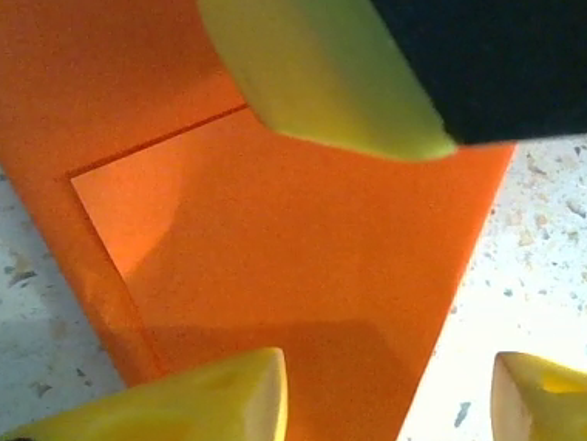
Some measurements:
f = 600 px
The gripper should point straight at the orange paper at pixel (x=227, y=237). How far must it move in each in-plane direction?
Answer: 30mm to the left and 11mm up
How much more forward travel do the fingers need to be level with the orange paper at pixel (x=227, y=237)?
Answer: 24mm
